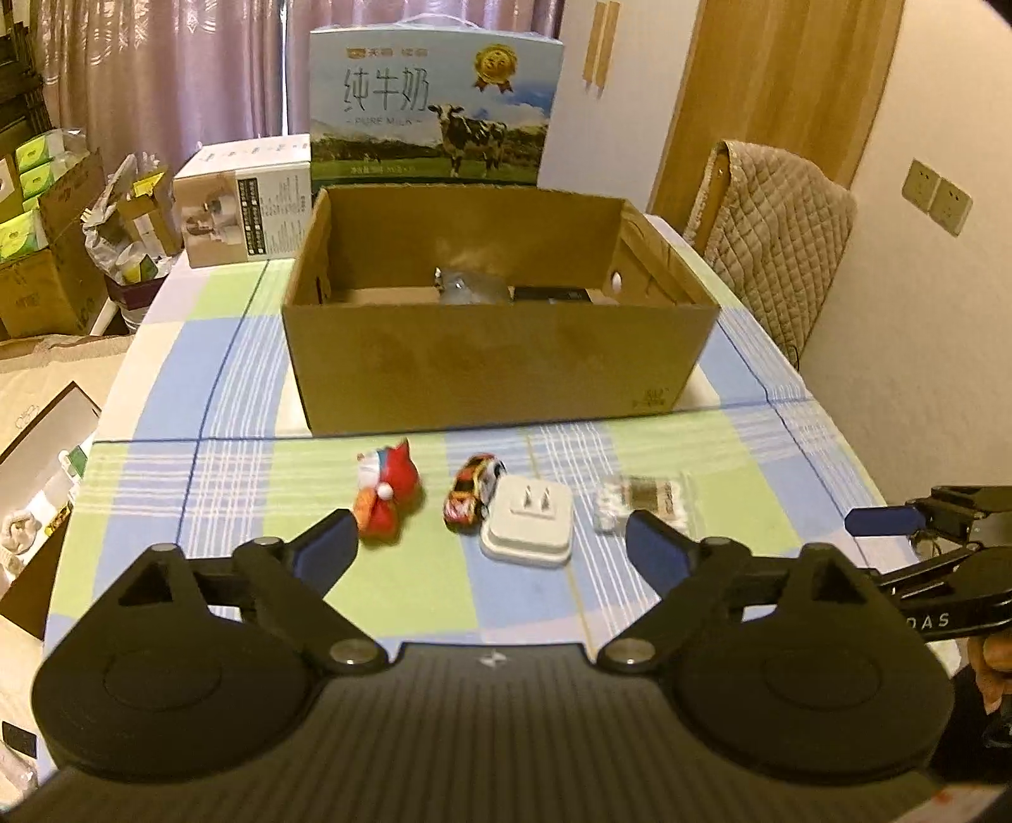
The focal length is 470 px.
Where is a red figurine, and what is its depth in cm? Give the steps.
Location: (388, 475)
Edge pixels: (382, 540), (391, 447)
Size in the image = √((391 − 382)² + (540 − 447)²) = 93 px
True size ≈ 6.5 cm
Distance from the camera = focal length × true size ÷ size in the image = 470 × 6.5 ÷ 93 = 32.8 cm
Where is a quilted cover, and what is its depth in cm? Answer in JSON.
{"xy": [782, 230], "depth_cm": 76.3}
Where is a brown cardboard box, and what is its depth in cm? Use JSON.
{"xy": [381, 358], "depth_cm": 32.9}
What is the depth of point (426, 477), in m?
0.369
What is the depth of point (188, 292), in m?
0.487
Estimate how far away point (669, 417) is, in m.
0.443
